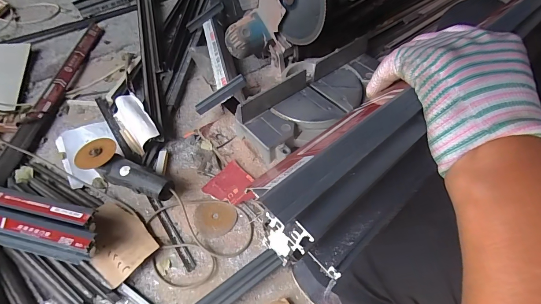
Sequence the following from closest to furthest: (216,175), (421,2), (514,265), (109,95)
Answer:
(514,265) < (216,175) < (109,95) < (421,2)

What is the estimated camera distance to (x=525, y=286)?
176mm

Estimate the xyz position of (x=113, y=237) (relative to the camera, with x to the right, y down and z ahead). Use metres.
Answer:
(-0.357, 0.193, 0.705)

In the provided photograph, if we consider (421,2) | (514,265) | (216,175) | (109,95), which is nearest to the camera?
(514,265)

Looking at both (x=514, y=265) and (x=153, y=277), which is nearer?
(x=514, y=265)

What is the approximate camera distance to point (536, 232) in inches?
7.00

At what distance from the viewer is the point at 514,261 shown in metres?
0.180

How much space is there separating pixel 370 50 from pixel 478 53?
3.202 ft

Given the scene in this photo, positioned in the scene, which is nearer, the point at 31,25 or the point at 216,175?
the point at 216,175

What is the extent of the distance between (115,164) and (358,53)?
76.4 cm

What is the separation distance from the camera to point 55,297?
0.640m

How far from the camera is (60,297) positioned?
0.640 meters

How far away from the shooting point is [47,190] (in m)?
0.786

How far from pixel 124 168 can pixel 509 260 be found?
2.538 ft

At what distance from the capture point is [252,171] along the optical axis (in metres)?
0.806

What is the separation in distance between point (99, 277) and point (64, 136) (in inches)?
18.52

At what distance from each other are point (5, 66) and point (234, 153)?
3.041 feet

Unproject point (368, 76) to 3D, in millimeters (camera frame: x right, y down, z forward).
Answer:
(295, -226, 934)

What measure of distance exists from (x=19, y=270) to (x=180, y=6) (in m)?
1.114

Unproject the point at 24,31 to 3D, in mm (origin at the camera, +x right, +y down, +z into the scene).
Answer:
(-1001, -491, 1266)

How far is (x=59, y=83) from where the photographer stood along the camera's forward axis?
1.043 m

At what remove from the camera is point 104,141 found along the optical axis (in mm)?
825

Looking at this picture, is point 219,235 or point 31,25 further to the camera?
point 31,25
